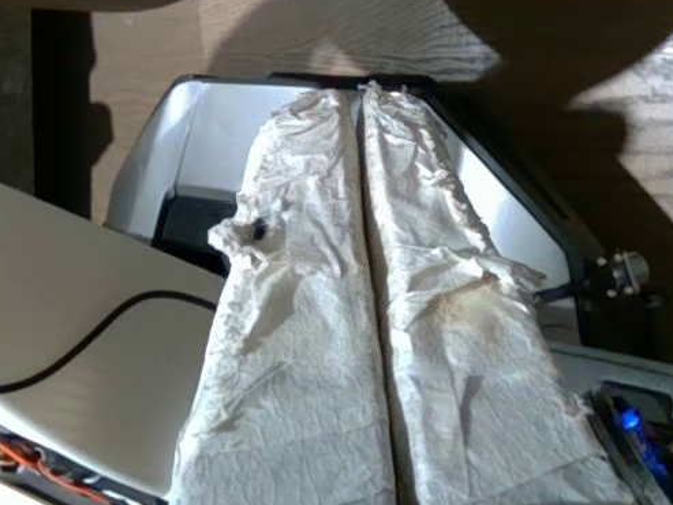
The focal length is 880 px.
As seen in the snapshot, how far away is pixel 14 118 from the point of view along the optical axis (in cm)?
105.8

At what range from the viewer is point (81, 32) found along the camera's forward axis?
1.154 metres

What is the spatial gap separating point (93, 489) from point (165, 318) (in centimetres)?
13.8

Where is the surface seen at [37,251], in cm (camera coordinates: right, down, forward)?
(-14.2, 0.0, 40.6)

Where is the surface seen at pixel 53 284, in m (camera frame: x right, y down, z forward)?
(-0.136, 0.015, 0.414)

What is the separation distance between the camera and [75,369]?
429 millimetres

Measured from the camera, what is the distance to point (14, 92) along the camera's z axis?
1.049m

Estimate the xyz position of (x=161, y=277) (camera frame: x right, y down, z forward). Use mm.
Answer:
(-94, 13, 466)

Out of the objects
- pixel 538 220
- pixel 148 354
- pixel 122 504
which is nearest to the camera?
pixel 148 354

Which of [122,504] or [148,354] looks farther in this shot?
[122,504]

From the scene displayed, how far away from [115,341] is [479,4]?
57.1 cm

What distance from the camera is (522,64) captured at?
0.863m

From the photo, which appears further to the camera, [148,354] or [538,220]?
[538,220]

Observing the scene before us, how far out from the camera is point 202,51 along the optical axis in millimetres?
1059

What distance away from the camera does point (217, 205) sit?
0.754 m

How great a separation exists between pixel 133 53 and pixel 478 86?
0.480m

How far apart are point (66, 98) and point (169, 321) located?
79.5 cm

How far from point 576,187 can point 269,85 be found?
1.120 feet

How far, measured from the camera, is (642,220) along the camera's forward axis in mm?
847

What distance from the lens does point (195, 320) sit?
0.481 m

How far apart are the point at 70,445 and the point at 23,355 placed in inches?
2.20

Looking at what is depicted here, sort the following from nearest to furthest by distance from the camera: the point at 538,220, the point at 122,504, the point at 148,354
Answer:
the point at 148,354 → the point at 122,504 → the point at 538,220
